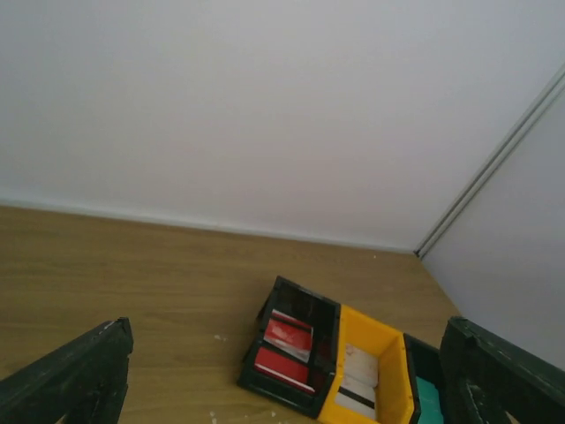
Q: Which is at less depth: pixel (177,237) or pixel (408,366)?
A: Pixel (408,366)
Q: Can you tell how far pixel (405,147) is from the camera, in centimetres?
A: 77.6 centimetres
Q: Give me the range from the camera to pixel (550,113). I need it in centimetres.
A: 78.8 centimetres
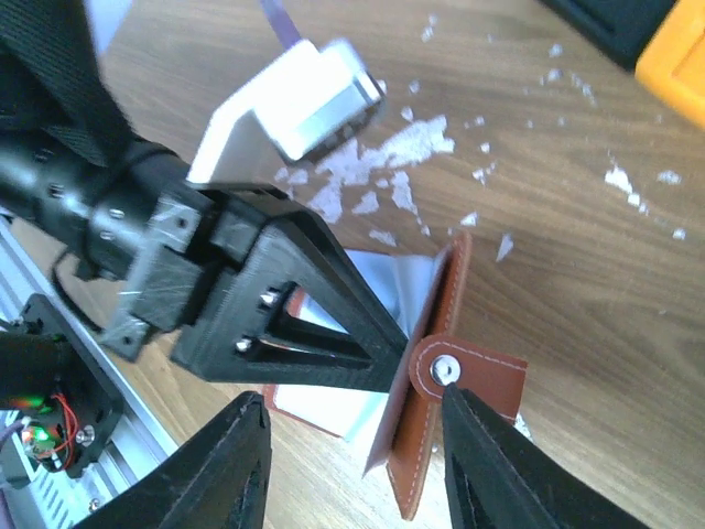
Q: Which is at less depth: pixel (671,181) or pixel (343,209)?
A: Pixel (671,181)
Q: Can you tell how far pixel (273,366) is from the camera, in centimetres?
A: 16.5 centimetres
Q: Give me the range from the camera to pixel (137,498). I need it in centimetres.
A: 5.5 centimetres
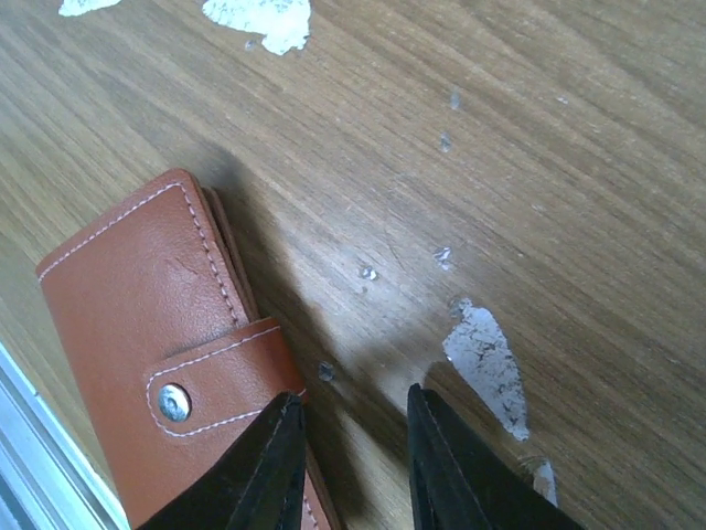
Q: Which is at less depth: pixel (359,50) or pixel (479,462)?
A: Pixel (479,462)
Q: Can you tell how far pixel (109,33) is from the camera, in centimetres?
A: 12.9 centimetres
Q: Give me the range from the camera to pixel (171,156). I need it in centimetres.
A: 12.3 centimetres
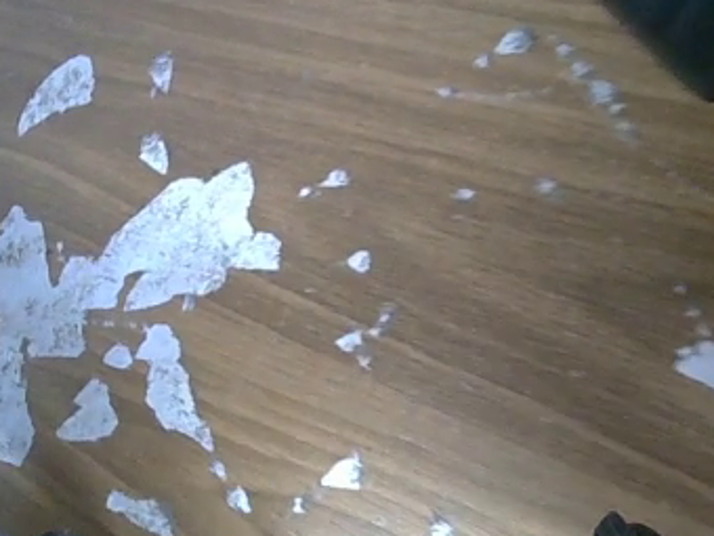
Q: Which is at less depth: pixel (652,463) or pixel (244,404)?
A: Pixel (652,463)
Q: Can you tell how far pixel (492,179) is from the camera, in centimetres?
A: 15.6 centimetres
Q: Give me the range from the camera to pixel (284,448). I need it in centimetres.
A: 16.7 centimetres
